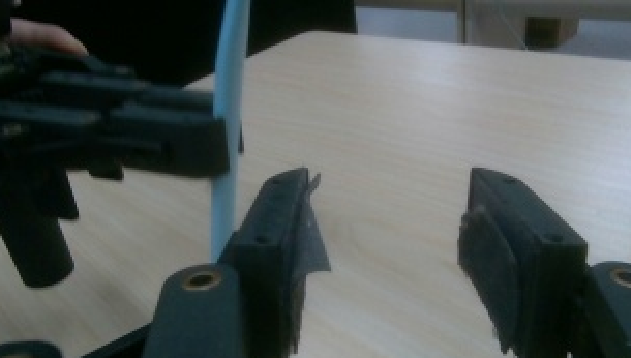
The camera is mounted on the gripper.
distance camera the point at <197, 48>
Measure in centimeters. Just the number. 142.8
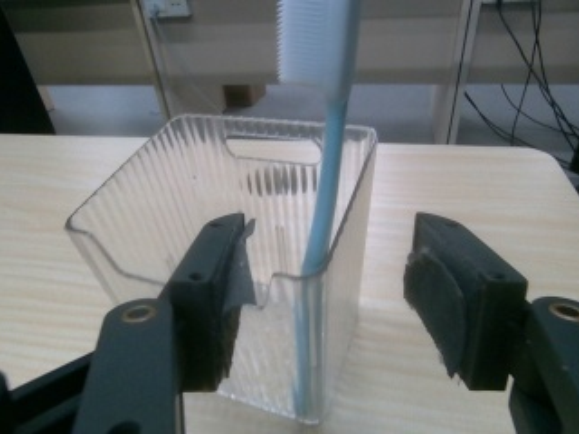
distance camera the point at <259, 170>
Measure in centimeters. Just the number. 21.8
